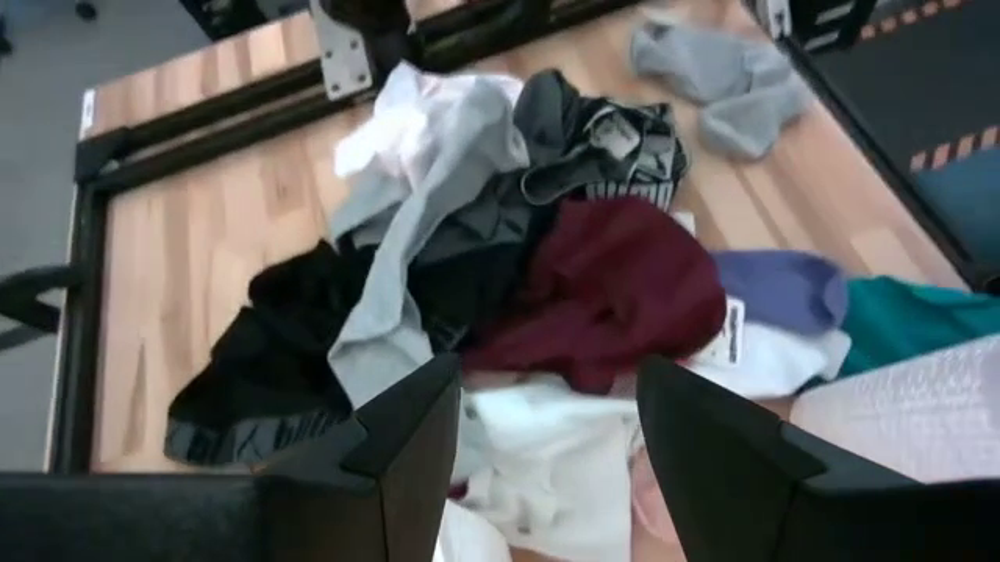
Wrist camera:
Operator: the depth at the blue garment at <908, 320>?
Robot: The camera is 358 millimeters from the blue garment at <908, 320>.
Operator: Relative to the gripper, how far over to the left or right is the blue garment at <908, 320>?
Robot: It comes to 278 millimeters right.
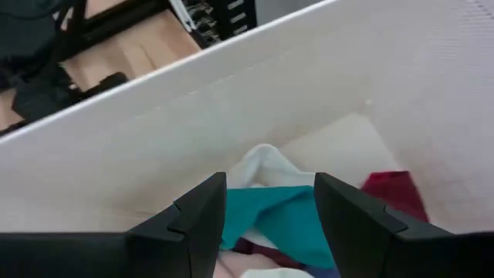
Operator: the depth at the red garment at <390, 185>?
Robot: The camera is 278 millimeters from the red garment at <390, 185>.
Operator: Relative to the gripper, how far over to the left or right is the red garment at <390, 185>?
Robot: It comes to 147 millimeters right.
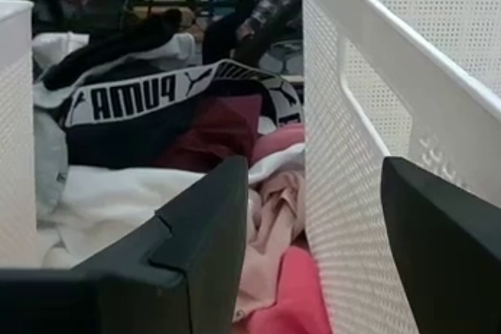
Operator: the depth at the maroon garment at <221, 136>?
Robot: The camera is 413 millimeters from the maroon garment at <221, 136>.
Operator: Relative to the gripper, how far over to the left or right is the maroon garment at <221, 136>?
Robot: It comes to 59 millimeters left.
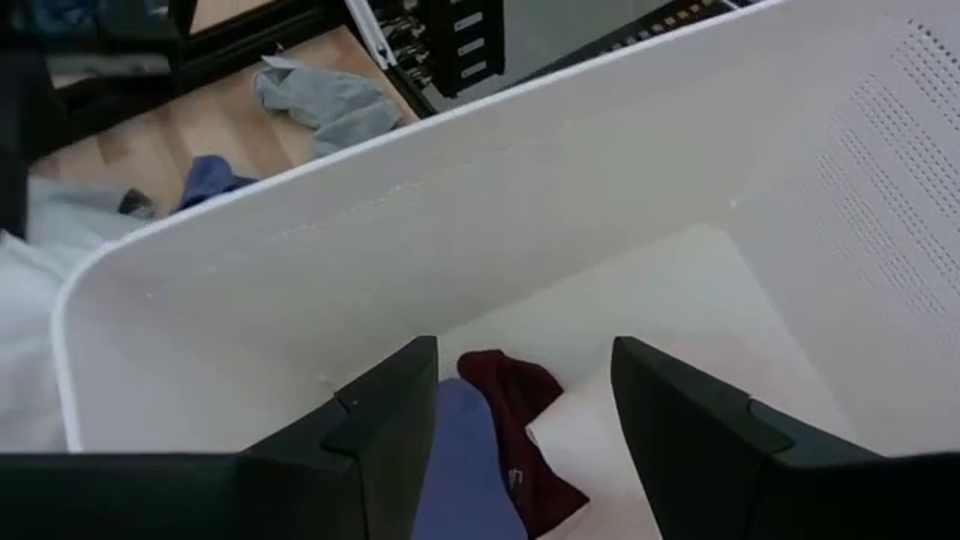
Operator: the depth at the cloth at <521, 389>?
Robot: The camera is 317 millimeters from the cloth at <521, 389>.
